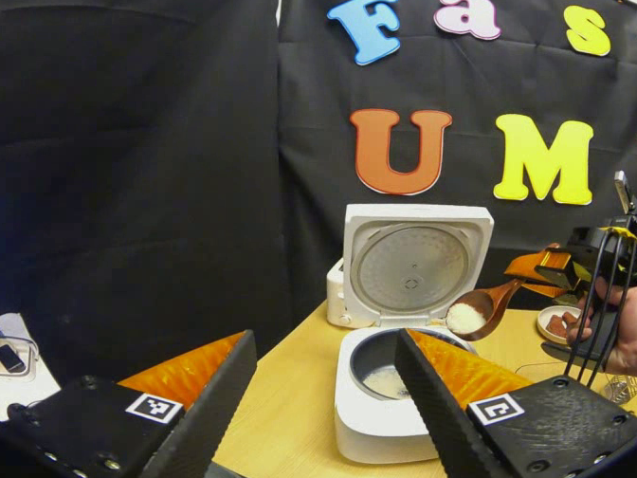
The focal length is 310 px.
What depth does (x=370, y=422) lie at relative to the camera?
0.304 metres

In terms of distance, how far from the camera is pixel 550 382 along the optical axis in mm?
68

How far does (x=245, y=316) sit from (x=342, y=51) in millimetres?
1061

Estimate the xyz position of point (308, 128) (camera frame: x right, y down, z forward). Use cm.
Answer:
(-3.6, -40.2, 91.3)

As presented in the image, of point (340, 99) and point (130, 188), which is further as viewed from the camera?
point (340, 99)

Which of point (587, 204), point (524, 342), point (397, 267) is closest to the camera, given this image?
point (397, 267)

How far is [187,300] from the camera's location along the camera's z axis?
0.815 metres

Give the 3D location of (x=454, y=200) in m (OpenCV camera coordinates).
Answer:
(0.400, -0.121, 0.820)

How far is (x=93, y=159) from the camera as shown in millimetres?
531

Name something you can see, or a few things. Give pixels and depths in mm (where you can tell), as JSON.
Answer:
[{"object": "white rice cooker", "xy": [387, 427], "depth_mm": 293}, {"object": "inner pot", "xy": [385, 378], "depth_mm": 480}, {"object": "wooden spoon", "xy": [477, 314]}]

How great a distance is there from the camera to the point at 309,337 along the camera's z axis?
2.271ft

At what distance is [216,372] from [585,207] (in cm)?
101.4

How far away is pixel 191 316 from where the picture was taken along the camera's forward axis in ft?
2.724

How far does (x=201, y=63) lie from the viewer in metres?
0.655

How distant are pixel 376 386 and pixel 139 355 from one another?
0.670 meters

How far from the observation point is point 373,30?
748mm

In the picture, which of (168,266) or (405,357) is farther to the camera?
(168,266)

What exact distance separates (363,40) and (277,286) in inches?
39.69
